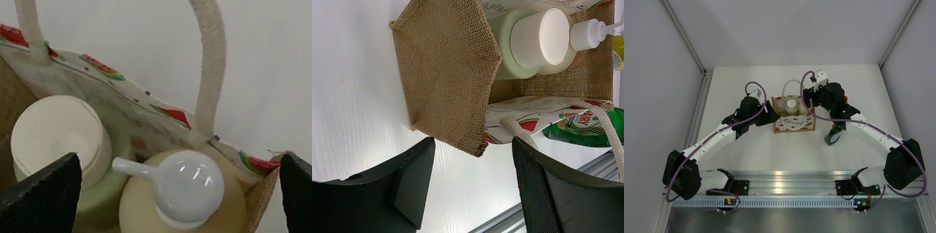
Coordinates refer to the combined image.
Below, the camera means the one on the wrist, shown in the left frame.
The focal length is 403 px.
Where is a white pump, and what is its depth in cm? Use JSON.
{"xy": [184, 210], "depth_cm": 16.4}
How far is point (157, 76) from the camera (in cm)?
39.0
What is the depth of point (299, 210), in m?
0.127
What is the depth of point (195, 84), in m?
0.389
